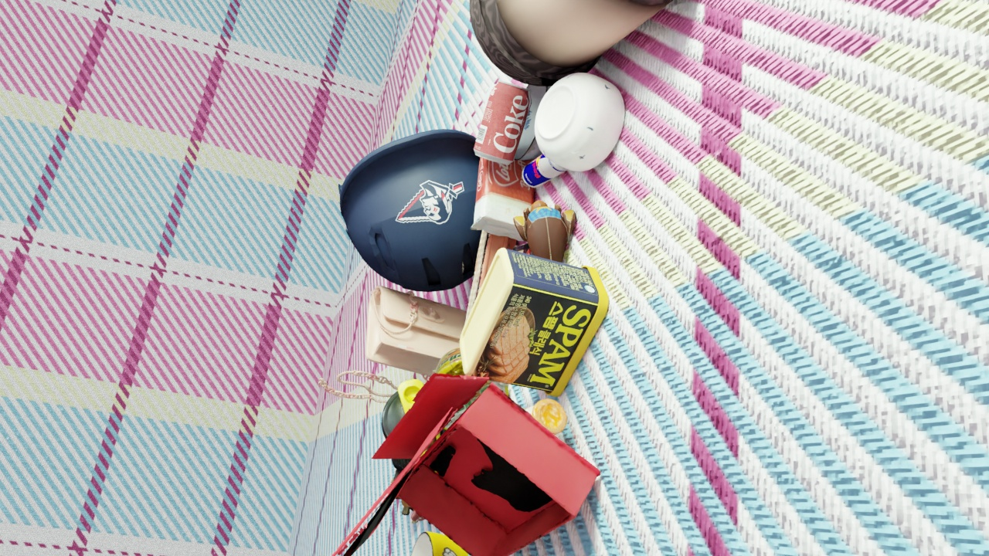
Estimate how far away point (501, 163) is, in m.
0.946
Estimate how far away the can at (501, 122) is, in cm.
89.9
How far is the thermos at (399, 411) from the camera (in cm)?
100.1
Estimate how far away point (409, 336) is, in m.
1.017
